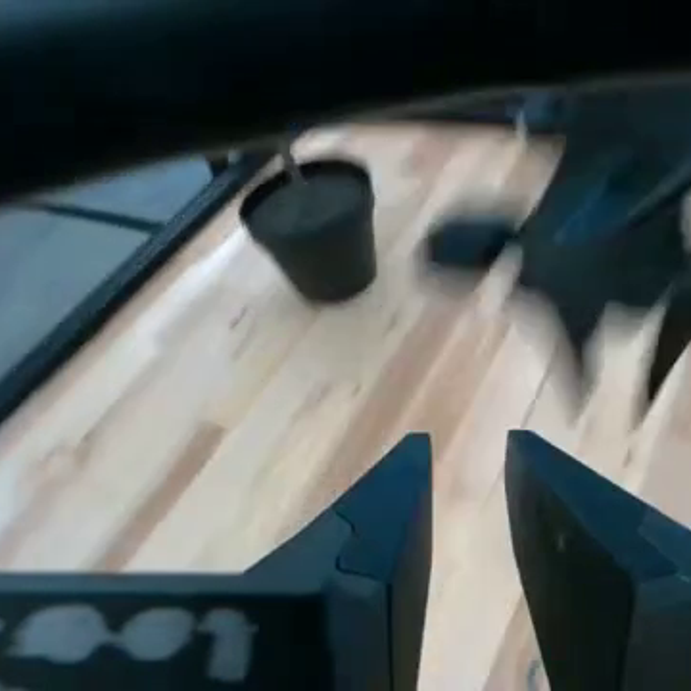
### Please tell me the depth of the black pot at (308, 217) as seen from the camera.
It's about 53.9 cm away.

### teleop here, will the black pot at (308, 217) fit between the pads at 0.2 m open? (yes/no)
Yes.

